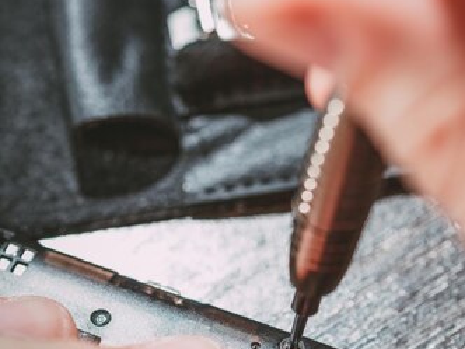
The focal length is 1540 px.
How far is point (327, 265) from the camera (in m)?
0.22
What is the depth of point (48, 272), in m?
0.25
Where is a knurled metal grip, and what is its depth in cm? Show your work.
Pixel: (332, 201)
Edge pixels: (313, 295), (342, 100)
Apparent size = sqrt((342 - 313)^2 + (295 - 100)^2) = 197 px
True size ≈ 2.7 cm
Distance from the camera = focal length * true size / apparent size = 1540 * 2.7 / 197 = 21.1 cm
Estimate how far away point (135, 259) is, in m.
0.28
